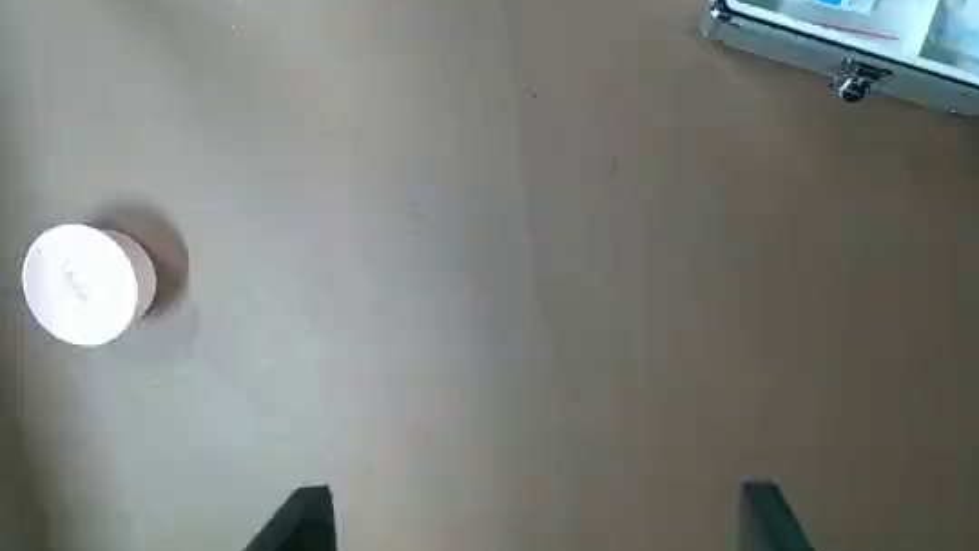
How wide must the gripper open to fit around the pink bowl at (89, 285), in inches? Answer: Approximately 5.0 inches.
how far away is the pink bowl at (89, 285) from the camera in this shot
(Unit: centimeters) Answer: Approximately 72.5 centimeters.
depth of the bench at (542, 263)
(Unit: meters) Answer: Approximately 0.674 meters.
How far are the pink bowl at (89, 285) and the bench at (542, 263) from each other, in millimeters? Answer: Approximately 479 millimeters.
